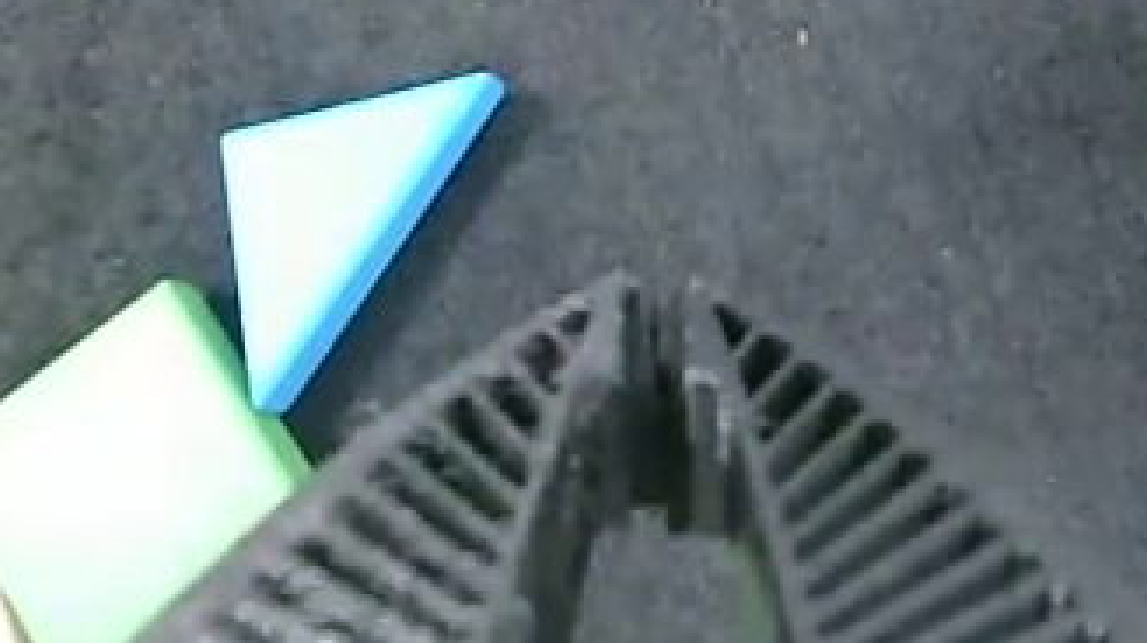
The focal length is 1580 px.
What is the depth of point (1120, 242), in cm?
18.3
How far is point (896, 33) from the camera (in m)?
0.192
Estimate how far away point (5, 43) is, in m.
0.208
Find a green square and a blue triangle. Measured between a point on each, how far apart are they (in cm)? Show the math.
Green square: at (124, 470), depth ≈ 18.4 cm
Blue triangle: at (333, 183), depth ≈ 18.9 cm
Offset across the image ≈ 4.0 cm
Depth offset = 18.9 - 18.4 = 0.5 cm
Total distance = √(offset across the image² + depth offset²) = √(4.0² + 0.5²) = 4.0 cm
